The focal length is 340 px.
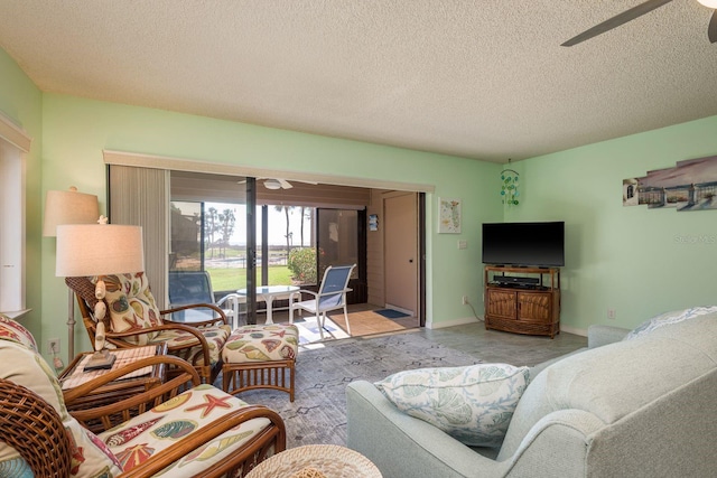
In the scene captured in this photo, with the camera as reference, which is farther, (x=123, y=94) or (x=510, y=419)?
(x=123, y=94)

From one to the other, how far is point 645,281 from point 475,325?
2.00 metres

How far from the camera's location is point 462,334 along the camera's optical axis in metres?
4.36

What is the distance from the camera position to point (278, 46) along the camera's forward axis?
6.93ft

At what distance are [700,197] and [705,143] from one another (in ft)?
1.75

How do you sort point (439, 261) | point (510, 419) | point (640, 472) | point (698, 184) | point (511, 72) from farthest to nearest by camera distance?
1. point (439, 261)
2. point (698, 184)
3. point (511, 72)
4. point (510, 419)
5. point (640, 472)

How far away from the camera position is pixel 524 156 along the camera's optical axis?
483 centimetres

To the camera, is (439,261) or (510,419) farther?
(439,261)

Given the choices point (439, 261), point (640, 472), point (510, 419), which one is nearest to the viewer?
point (640, 472)

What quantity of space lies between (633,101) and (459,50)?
1893 millimetres

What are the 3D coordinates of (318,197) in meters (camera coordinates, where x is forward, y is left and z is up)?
(5.99, 0.70, 0.73)

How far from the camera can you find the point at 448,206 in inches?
189

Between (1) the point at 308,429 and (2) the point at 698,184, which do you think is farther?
(2) the point at 698,184

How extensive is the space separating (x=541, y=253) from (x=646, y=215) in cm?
112

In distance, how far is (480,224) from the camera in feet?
16.7

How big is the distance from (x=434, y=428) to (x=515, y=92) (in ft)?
8.74

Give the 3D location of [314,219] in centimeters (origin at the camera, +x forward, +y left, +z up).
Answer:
(630, 82, 35)

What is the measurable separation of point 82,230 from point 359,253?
203 inches

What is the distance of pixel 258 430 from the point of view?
4.33 ft

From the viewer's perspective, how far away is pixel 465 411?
3.36 ft

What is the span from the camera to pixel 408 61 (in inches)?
89.9

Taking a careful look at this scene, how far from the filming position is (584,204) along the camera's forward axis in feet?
14.2

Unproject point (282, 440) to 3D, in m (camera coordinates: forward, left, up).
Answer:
(1.33, 0.29, -0.79)
